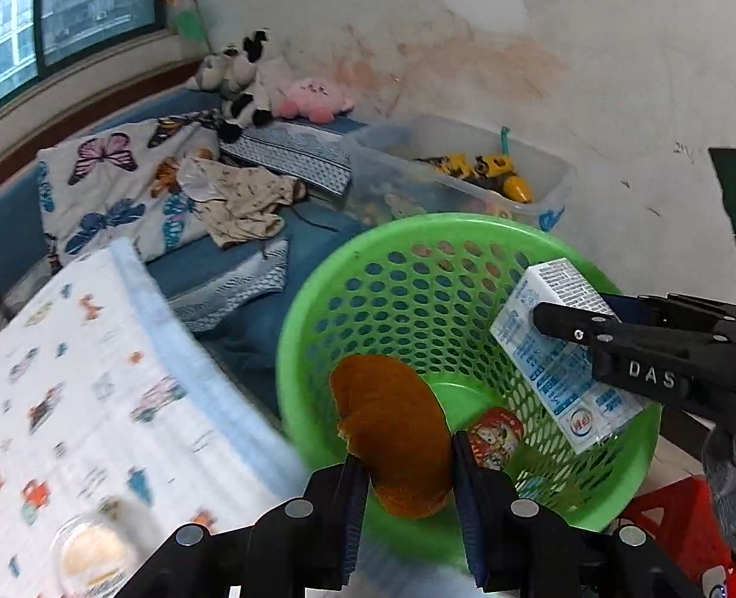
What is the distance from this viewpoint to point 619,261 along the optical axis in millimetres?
719

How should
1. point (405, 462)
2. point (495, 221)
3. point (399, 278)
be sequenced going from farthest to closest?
1. point (399, 278)
2. point (495, 221)
3. point (405, 462)

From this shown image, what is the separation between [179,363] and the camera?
0.836ft

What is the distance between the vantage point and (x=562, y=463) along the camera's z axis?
262mm

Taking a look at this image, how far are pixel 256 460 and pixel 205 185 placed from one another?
0.892 meters

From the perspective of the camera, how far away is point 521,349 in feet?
0.710

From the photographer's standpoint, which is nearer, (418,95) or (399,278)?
(399,278)

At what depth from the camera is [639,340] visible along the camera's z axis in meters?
0.112

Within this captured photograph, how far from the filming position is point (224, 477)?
0.194 metres

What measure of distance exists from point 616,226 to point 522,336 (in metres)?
0.692

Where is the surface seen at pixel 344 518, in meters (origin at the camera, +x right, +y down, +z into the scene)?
(-0.006, 0.049, 0.072)

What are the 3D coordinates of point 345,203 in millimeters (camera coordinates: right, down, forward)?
(-60, -243, 905)

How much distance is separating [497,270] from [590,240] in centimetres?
60.1

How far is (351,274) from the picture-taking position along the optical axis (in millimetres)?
289

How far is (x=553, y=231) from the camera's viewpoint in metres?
0.811

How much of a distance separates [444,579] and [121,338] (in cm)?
31.6

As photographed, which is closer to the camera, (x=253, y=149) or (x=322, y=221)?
(x=322, y=221)

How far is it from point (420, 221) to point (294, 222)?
67.2 cm

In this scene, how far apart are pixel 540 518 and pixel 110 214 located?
1088mm

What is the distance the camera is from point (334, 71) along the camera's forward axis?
3.145ft

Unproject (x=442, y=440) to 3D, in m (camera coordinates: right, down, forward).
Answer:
(0.023, 0.045, 0.108)

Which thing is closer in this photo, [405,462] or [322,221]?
[405,462]

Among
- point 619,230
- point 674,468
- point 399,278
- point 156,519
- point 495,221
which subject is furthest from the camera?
point 674,468
